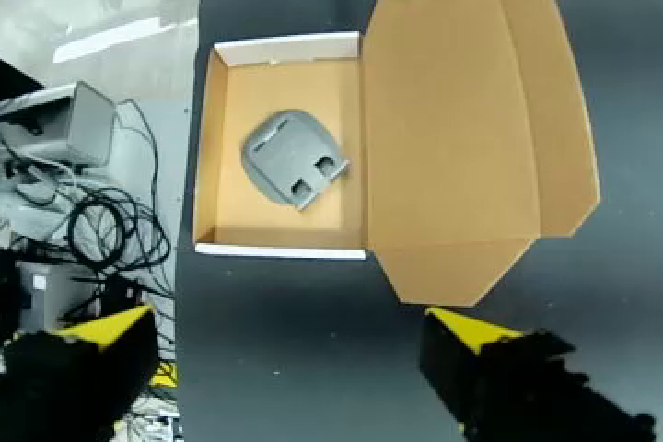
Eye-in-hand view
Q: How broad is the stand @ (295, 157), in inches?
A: Approximately 3.3 in.
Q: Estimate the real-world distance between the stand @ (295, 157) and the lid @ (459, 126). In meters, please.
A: Approximately 0.151 m.
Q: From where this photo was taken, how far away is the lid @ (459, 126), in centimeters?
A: Approximately 23.4 cm.
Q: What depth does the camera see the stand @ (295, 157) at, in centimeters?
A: Approximately 34.2 cm.
